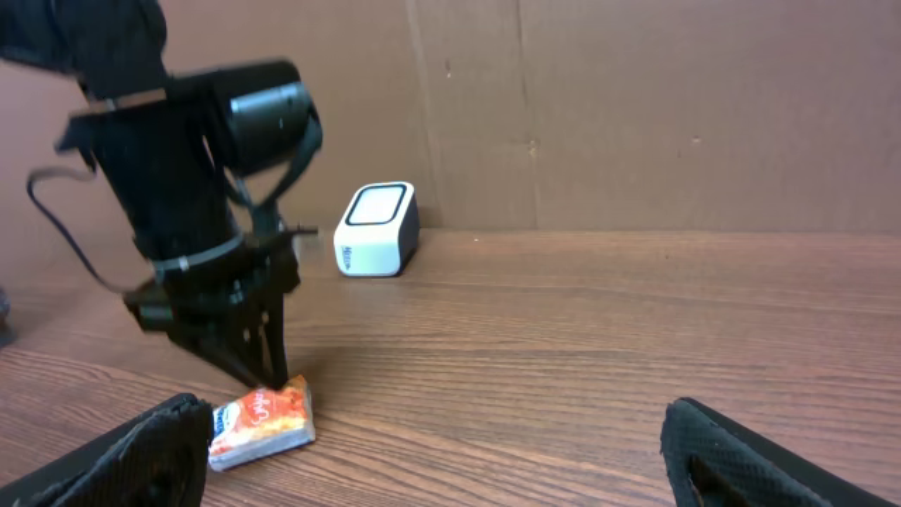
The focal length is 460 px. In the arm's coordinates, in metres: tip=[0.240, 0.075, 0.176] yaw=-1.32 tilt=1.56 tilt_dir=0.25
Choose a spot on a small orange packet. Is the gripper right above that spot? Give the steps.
Small orange packet: pixel (263, 423)
Spot straight below the gripper: below the picture
Error right in the picture ≈ -0.161 m
Error up in the picture ≈ 0.177 m
Picture right, in the arm's axes = (cos(yaw), sin(yaw)) = (cos(-1.32), sin(-1.32)) = (0.248, -0.969)
Picture up, in the arm's axes = (-sin(yaw), cos(yaw)) = (0.969, 0.248)
Move = error right · picture right + error up · picture up = -0.161 · (0.248, -0.969) + 0.177 · (0.969, 0.248) = (0.132, 0.200) m
Target = tip + move = (0.240, 0.075) + (0.132, 0.200) = (0.372, 0.275) m
Distance to move = √(0.132² + 0.200²) = 0.240 m
Lined up (within 0.02 m)? 0.240 ≥ 0.02, so no
